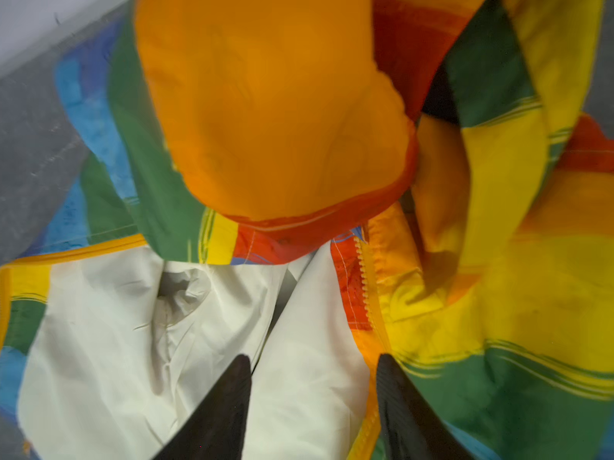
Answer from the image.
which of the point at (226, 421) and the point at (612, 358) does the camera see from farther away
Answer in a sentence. The point at (612, 358) lies farther out.
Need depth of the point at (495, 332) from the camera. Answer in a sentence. It's roughly 13.1 cm from the lens.
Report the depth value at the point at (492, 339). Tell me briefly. Close to 13.2 cm.
